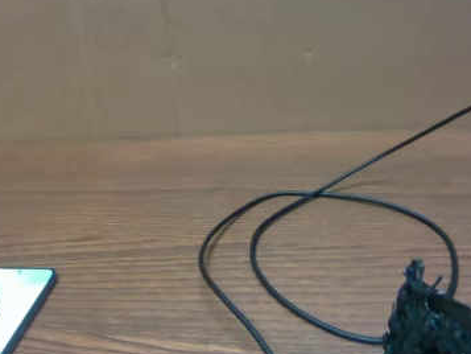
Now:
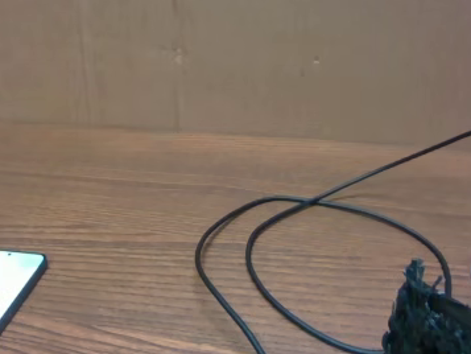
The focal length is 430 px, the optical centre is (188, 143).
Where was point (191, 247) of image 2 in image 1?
[196, 250]
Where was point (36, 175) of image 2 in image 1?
[43, 192]
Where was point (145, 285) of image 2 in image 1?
[152, 291]
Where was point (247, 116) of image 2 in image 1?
[246, 115]
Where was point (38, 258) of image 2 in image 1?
[48, 272]
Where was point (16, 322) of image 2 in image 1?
[29, 338]
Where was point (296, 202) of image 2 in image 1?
[299, 196]
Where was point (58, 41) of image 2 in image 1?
[55, 59]
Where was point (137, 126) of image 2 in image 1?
[140, 134]
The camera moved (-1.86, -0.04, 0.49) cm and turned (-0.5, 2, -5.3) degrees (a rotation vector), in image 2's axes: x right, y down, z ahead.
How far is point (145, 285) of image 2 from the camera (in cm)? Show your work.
In image 1: (152, 291)
Lens distortion: small
Without the rotation = (152, 291) rotated by (0.5, -2, 5.3) degrees = (124, 283)
Parallax in x = 124 − 145 = -21 px
Pixels from centre = 124 − 188 = -64 px
Depth = (focal length × move right − pixels from centre × move ahead) / parallax = (430 × (-1.86) − (-64) × 0.49) / (-21) = (-799.8 − (-31.36)) / (-21) = -768.44 / (-21) = 36.6 cm
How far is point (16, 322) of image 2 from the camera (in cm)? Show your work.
In image 1: (29, 338)
Lens distortion: small
Without the rotation = (29, 338) rotated by (0.5, -2, 5.3) degrees = (-5, 320)
Parallax in x = -5 − 16 = -21 px
Pixels from centre = -5 − 188 = -193 px
Depth = (focal length × move right − pixels from centre × move ahead) / parallax = (430 × (-1.86) − (-193) × 0.49) / (-21) = (-799.8 − (-94.57)) / (-21) = -705.23 / (-21) = 33.6 cm
